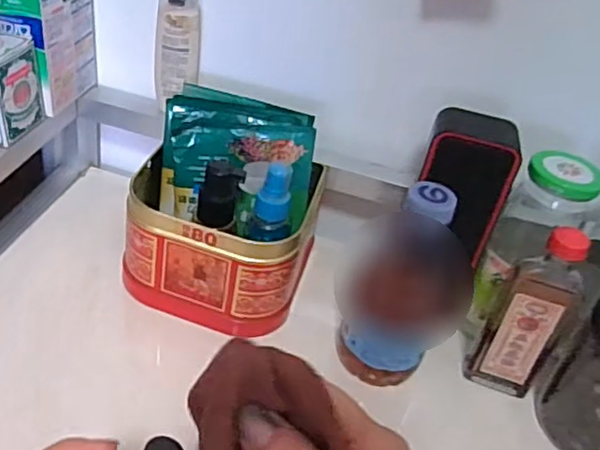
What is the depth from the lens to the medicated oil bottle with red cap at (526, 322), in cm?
44.8
